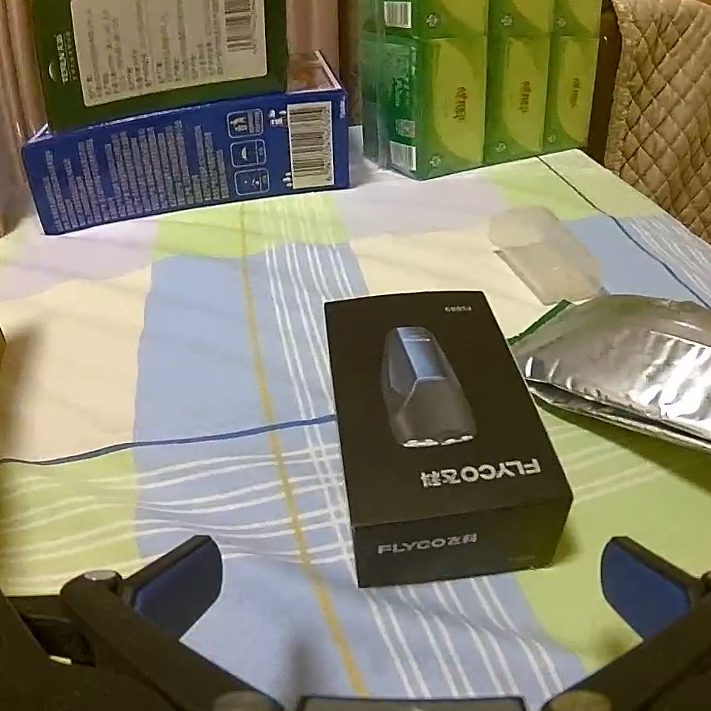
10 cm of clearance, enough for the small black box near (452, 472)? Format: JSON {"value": true}
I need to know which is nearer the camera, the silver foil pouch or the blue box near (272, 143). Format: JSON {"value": "silver foil pouch"}
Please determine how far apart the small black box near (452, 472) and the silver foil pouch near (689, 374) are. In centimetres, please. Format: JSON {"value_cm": 12.6}
